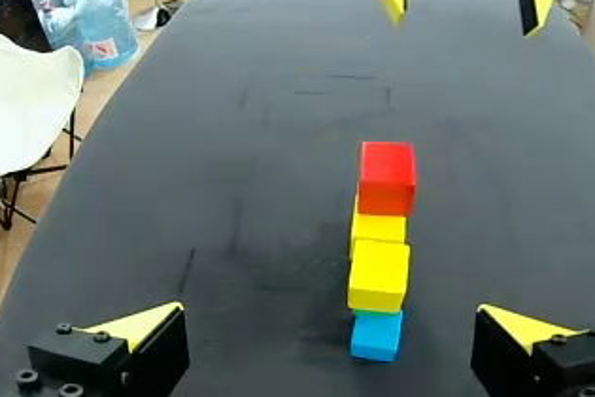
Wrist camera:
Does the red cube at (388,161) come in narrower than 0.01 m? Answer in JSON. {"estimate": false}
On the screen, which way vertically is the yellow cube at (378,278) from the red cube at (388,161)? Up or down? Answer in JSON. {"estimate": "down"}
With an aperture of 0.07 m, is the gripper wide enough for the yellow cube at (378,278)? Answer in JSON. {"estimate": true}
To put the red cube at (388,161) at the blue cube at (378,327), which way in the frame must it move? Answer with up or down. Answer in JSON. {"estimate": "down"}
